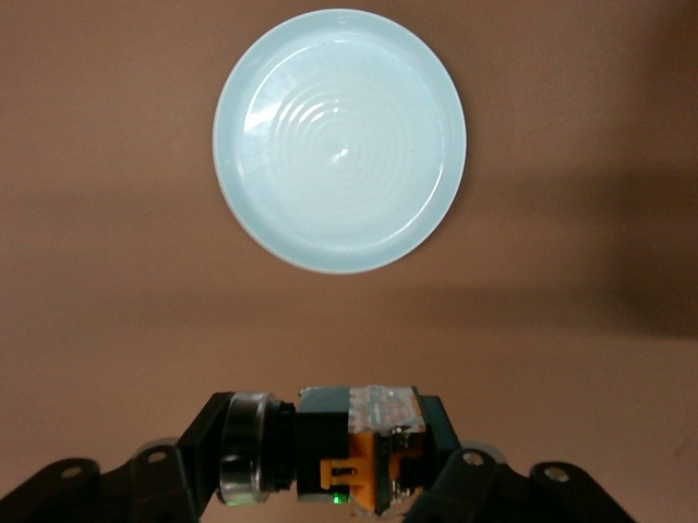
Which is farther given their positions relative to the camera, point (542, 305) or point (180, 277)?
point (180, 277)

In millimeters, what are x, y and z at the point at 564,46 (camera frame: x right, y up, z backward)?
(146, 152, -288)

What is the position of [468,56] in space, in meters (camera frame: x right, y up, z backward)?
(0.082, 0.149, -0.297)

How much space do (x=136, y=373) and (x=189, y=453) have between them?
0.329 metres

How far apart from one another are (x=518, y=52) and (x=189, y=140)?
10.00 inches

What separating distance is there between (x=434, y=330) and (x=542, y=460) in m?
0.160

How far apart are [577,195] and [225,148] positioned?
0.268 meters

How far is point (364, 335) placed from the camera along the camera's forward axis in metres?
0.365

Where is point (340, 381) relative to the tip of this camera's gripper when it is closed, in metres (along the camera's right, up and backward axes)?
(0.000, -0.042, -0.216)

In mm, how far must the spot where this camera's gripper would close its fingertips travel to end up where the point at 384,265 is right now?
194

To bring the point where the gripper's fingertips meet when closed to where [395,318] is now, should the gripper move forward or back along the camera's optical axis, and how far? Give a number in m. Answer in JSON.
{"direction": "forward", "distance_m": 0.193}

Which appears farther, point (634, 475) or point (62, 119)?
point (634, 475)

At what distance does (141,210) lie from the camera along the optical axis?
1.167 ft

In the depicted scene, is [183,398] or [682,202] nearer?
[682,202]

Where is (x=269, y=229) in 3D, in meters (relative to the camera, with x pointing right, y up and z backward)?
(-0.066, 0.029, -0.338)

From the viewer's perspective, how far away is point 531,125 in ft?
0.999

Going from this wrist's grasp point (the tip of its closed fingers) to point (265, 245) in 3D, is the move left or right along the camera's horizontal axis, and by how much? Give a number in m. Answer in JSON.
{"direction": "left", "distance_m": 0.058}

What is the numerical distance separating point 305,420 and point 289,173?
0.234 meters

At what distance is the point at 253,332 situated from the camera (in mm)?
376

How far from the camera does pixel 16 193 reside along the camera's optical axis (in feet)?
1.193

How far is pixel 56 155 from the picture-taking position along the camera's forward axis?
13.78 inches

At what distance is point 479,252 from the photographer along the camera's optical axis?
0.334m

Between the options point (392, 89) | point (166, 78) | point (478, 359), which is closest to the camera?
point (392, 89)

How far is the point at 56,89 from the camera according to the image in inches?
13.18

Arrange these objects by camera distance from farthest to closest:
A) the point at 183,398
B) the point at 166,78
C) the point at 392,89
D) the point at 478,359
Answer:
the point at 183,398 > the point at 478,359 > the point at 166,78 > the point at 392,89

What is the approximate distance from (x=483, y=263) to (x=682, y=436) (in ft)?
0.760

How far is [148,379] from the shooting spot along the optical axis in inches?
15.83
